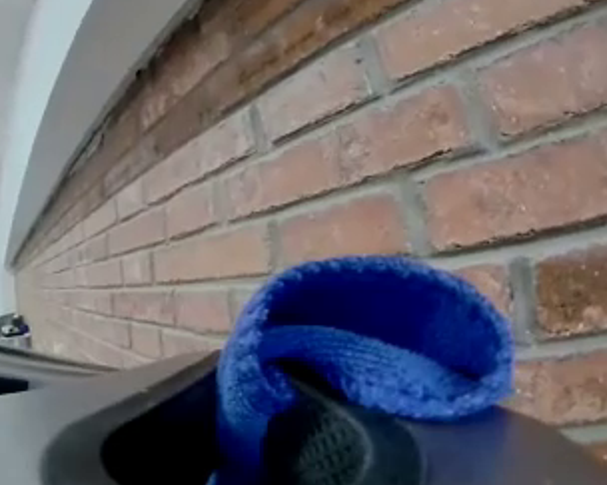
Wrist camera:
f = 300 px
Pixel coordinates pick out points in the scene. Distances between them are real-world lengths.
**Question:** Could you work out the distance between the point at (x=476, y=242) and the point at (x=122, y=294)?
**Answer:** 58.4 centimeters

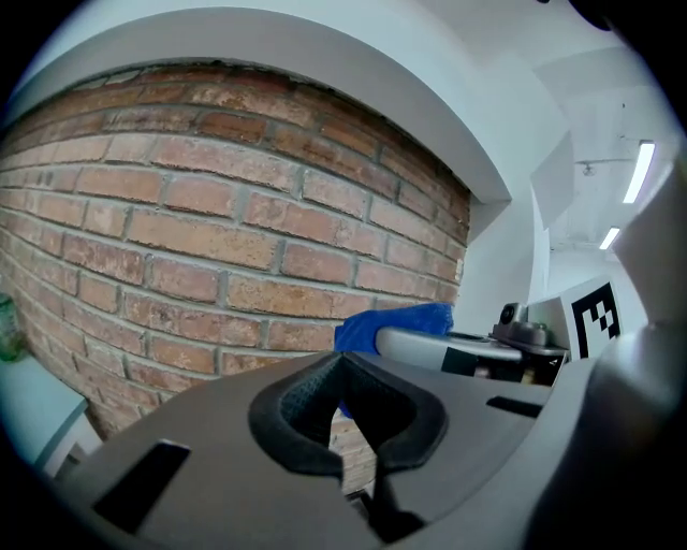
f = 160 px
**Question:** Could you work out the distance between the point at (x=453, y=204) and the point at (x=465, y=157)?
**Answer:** 17.4 centimeters

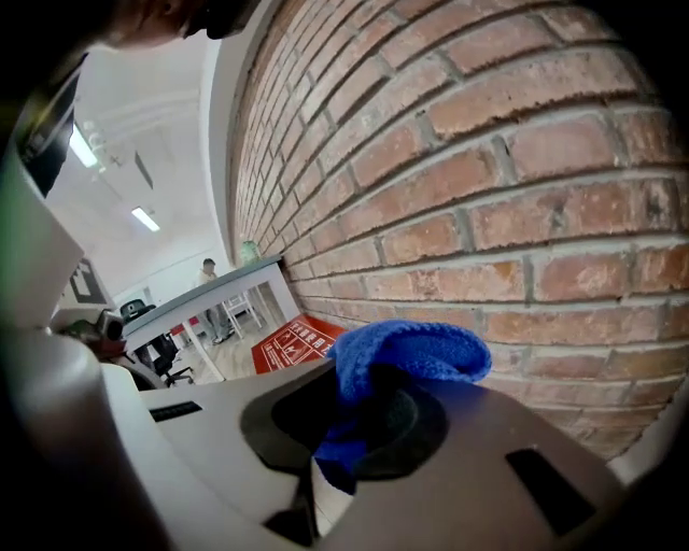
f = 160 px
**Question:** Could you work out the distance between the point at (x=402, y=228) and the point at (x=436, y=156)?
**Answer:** 9.7 centimeters

